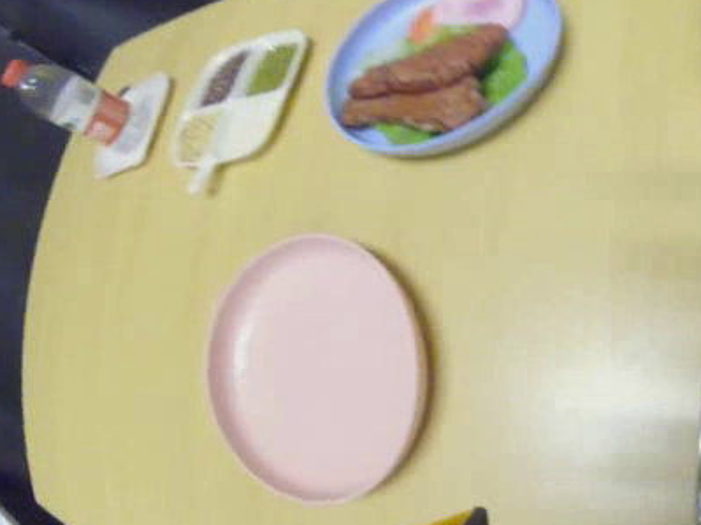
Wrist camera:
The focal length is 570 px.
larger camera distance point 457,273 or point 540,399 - point 457,273
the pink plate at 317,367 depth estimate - 427 millimeters
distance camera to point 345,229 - 456 millimeters
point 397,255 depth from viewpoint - 422 millimeters
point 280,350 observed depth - 450 millimeters
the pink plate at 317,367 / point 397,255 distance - 114 millimeters
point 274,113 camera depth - 520 millimeters
